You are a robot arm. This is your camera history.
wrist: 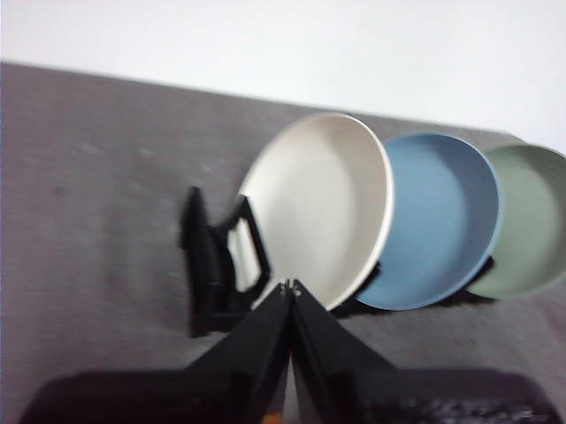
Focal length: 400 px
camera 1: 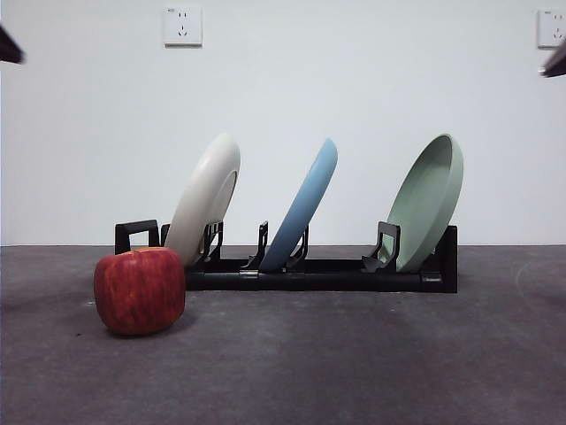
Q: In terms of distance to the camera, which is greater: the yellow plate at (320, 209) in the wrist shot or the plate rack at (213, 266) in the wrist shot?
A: the yellow plate
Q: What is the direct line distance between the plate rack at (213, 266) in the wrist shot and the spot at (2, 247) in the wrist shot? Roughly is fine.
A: 205mm
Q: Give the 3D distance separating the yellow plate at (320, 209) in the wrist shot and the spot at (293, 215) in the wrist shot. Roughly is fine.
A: 37mm
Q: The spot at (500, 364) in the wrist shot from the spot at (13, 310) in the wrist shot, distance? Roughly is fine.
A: 495mm
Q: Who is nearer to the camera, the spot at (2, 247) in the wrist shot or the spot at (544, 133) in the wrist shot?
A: the spot at (2, 247) in the wrist shot
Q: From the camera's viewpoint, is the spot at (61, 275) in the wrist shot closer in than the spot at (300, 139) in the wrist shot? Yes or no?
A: yes
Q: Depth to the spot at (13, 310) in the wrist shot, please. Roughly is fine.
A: 332mm
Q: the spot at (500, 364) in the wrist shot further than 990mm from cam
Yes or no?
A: no
